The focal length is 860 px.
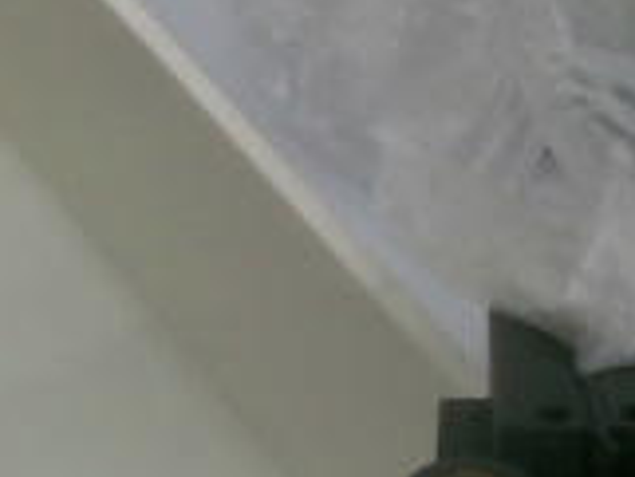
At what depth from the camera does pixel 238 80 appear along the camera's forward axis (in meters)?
0.257

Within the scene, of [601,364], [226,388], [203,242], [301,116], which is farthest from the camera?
[301,116]

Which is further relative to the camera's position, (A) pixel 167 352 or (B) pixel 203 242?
(A) pixel 167 352

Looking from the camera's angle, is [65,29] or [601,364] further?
[65,29]

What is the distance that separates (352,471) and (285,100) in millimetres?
123

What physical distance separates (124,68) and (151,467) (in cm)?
8.2

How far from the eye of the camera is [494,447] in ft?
0.262

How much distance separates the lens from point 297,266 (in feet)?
0.461

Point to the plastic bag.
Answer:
(589, 80)

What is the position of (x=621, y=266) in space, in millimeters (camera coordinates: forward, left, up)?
(90, -33, -3)

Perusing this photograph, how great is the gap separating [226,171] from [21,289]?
3.32 inches

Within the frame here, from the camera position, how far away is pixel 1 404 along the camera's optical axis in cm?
19.3

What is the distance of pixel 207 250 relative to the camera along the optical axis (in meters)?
0.167

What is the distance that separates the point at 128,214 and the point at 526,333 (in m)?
0.113

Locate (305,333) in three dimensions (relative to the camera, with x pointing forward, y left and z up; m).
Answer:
(0.149, 0.002, -0.016)

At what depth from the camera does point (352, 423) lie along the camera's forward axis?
149 millimetres

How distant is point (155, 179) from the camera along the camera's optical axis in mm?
171

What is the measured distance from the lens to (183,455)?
7.43 inches
